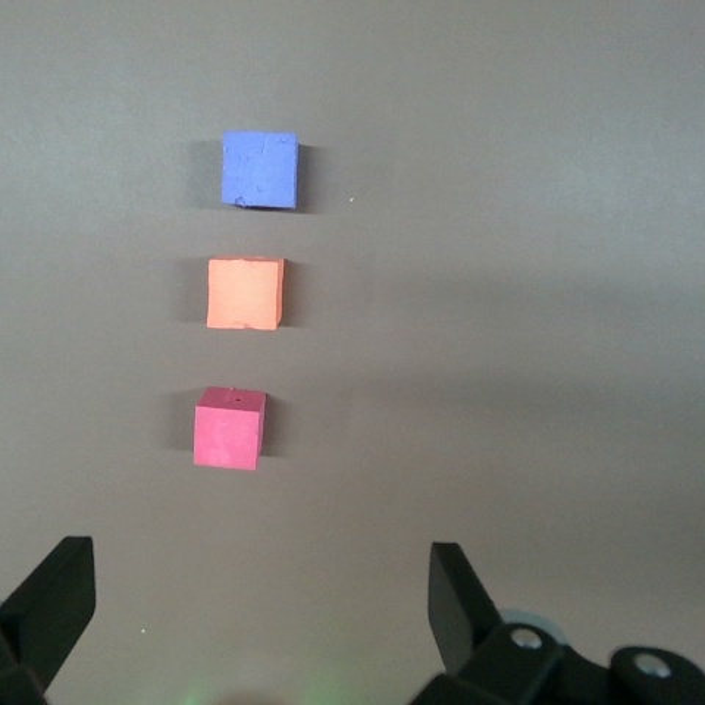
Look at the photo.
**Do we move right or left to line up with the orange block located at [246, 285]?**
left

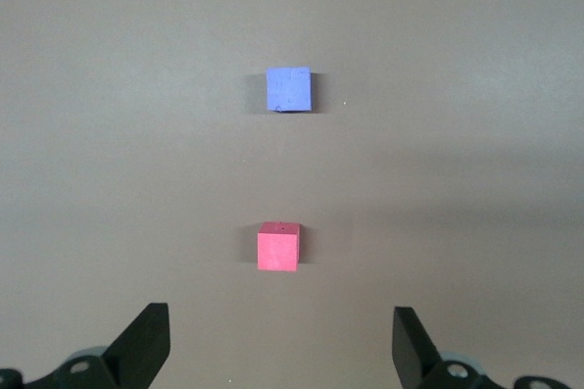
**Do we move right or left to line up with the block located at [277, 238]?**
left

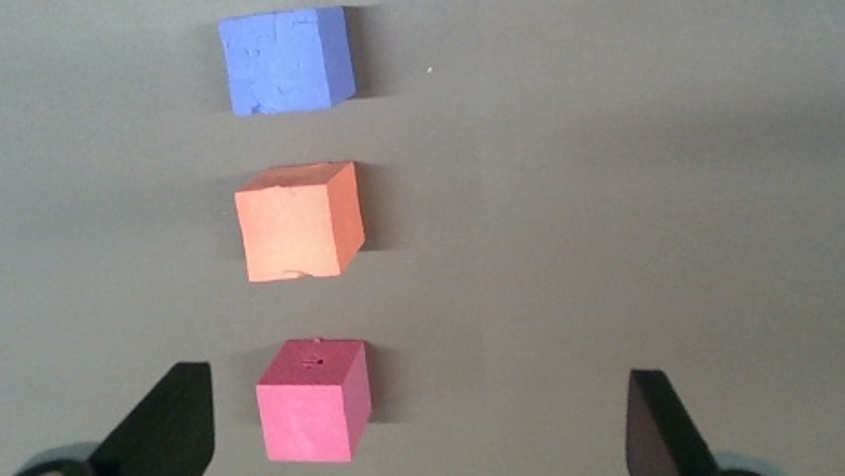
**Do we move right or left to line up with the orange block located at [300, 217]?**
left

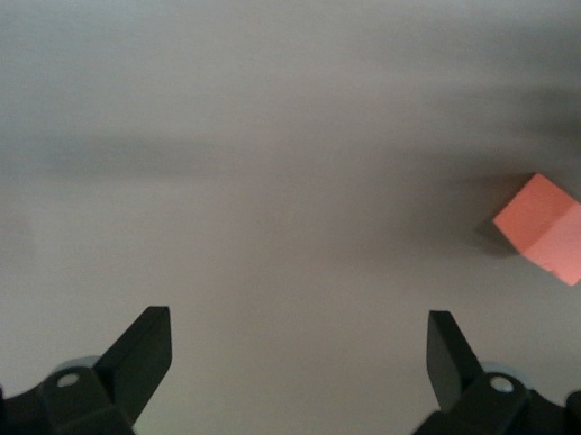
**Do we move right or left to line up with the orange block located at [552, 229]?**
right

